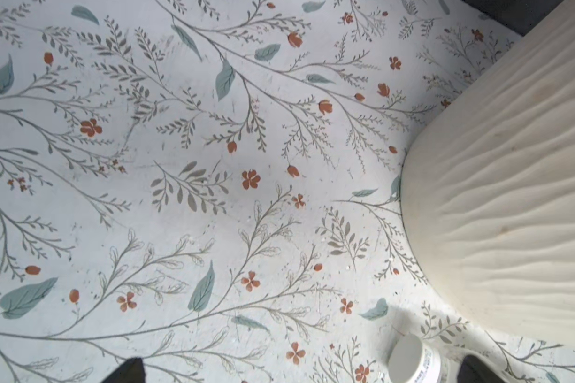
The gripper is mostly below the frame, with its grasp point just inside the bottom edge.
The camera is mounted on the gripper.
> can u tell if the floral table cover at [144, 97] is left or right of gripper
Left, no doubt.
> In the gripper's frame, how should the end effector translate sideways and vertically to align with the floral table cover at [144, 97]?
Go 12.6 centimetres left and 3.7 centimetres up.
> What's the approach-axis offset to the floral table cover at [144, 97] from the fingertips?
About 21.0 centimetres, forward only.
